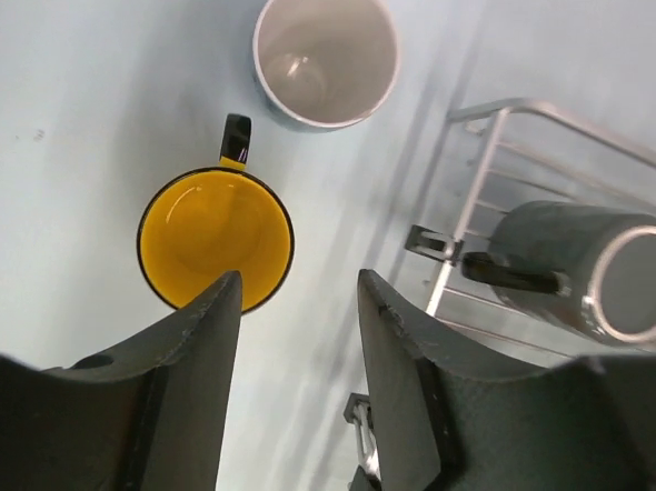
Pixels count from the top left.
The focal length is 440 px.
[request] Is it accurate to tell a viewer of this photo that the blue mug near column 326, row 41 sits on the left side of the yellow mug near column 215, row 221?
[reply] no
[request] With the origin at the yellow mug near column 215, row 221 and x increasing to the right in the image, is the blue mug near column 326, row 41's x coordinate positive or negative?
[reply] positive
